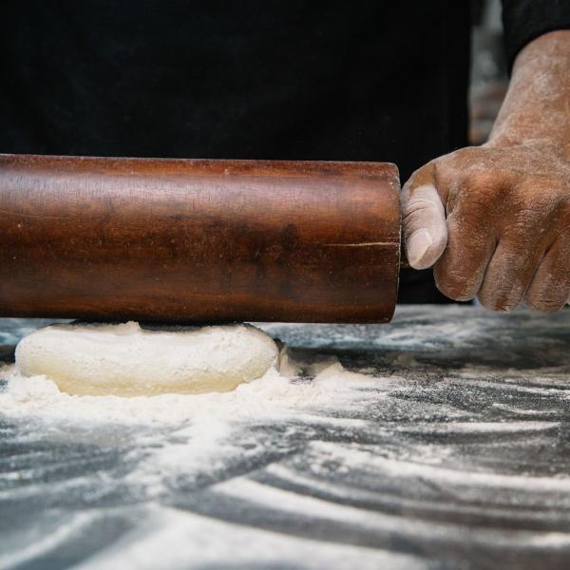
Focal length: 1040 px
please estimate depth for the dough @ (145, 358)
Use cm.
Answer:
53.3 centimetres.
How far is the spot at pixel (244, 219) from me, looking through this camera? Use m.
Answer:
0.543 metres.
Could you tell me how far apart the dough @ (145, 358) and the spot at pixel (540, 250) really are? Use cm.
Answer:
22.3 centimetres.
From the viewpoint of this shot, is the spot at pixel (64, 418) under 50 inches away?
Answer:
Yes.
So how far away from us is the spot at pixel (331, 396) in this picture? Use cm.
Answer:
53.6 centimetres.
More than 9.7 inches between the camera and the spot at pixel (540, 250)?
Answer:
Yes.
